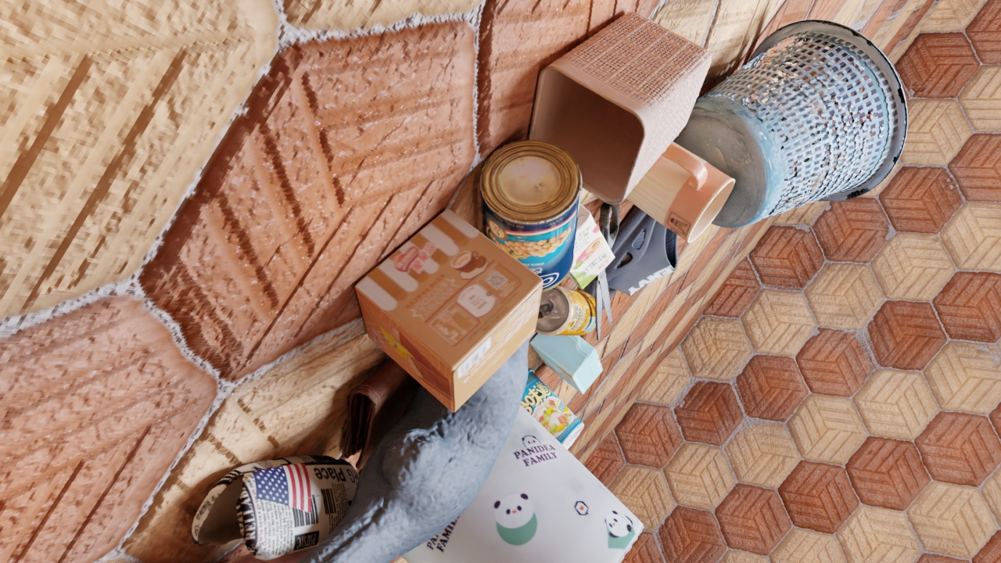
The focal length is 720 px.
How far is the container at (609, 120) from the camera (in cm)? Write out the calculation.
Endpoints: (704, 48), (587, 190)
True span: about 14.0 cm
Apparent span = sqrt((704 - 587)^2 + (190 - 48)^2) = 184 px
Depth = focal length * true span / apparent span = 720 * 14.0 / 184 = 54.8 cm
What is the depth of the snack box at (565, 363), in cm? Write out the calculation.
Endpoints: (537, 333), (595, 379)
True span: about 10.4 cm
Apparent span = sqrt((595 - 537)^2 + (379 - 333)^2) = 74 px
Depth = focal length * true span / apparent span = 720 * 10.4 / 74 = 101.2 cm
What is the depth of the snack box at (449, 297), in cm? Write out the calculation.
Endpoints: (504, 251), (395, 361)
True span: about 11.2 cm
Apparent span = sqrt((504 - 395)^2 + (361 - 251)^2) = 155 px
Depth = focal length * true span / apparent span = 720 * 11.2 / 155 = 52.0 cm
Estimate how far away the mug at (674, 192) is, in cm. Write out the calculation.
Endpoints: (648, 169), (716, 216)
True span: about 8.8 cm
Apparent span = sqrt((716 - 648)^2 + (216 - 169)^2) = 83 px
Depth = focal length * true span / apparent span = 720 * 8.8 / 83 = 76.3 cm
